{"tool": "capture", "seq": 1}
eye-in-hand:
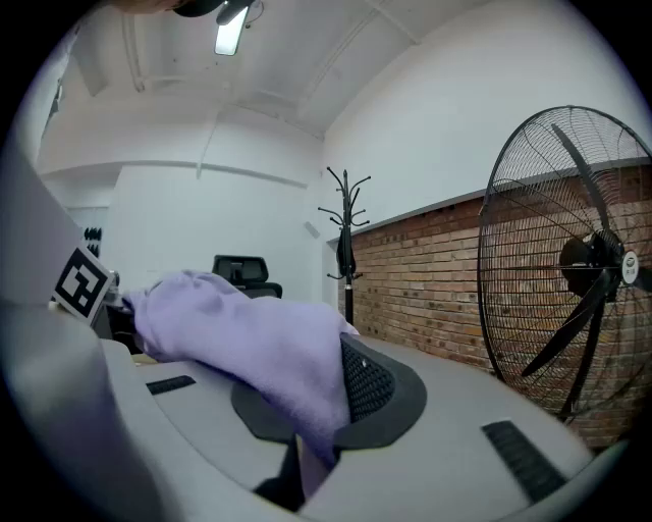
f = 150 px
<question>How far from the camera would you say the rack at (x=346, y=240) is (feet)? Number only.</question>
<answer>3.0</answer>
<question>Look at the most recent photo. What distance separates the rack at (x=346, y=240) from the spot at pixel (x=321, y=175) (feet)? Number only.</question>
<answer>4.6</answer>
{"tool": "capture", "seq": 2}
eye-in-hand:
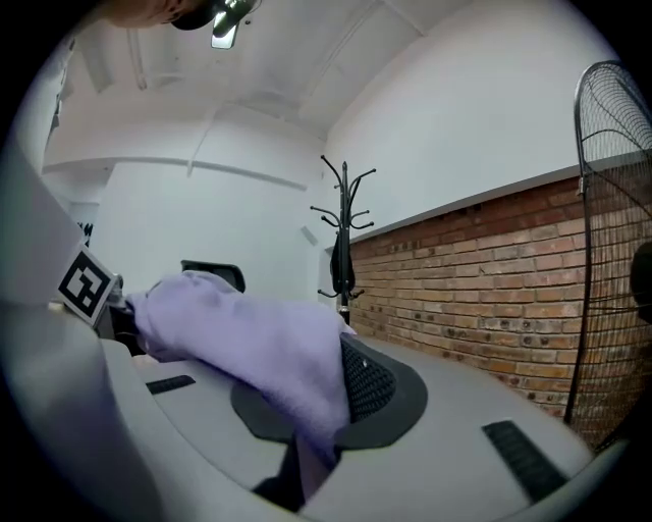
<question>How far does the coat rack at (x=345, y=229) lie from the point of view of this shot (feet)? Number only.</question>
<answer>2.3</answer>
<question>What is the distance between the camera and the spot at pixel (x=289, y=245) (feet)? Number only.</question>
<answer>4.9</answer>
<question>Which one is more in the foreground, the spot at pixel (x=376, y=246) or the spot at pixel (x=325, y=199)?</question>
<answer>spot at pixel (x=376, y=246)</answer>
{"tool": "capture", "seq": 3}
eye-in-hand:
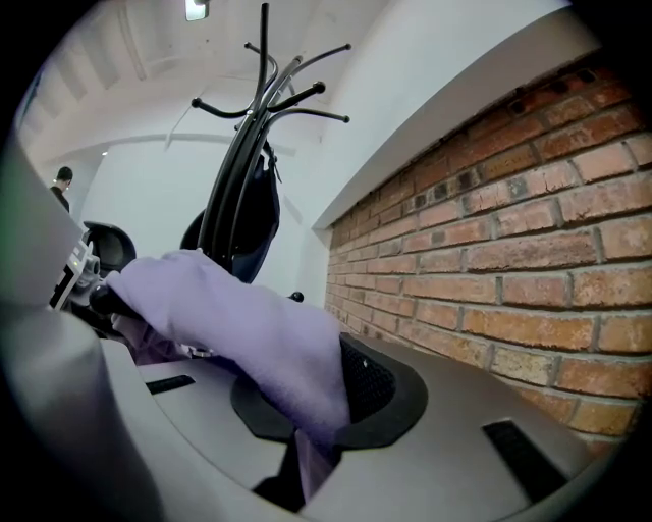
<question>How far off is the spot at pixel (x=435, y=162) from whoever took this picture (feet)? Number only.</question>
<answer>1.0</answer>
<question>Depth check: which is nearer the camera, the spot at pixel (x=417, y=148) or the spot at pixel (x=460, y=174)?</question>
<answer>spot at pixel (x=460, y=174)</answer>
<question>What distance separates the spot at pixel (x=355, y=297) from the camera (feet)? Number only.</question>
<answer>2.1</answer>
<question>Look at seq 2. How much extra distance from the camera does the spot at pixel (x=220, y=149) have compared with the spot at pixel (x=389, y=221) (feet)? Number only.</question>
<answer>1.1</answer>
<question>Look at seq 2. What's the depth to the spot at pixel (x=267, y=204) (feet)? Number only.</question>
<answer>4.6</answer>
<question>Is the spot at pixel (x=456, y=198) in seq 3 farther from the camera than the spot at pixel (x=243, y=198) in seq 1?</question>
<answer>No.</answer>
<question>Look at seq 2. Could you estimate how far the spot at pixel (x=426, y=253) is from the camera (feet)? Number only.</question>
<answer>2.5</answer>
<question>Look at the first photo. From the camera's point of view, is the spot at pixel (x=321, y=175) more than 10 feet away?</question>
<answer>No.</answer>
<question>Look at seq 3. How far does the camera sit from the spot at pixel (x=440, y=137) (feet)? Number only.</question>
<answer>0.8</answer>
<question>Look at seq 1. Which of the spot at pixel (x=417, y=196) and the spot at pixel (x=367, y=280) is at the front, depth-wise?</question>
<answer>spot at pixel (x=417, y=196)</answer>
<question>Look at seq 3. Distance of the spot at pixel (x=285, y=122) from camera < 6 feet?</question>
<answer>Yes.</answer>
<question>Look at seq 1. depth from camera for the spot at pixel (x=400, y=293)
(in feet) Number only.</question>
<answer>3.4</answer>
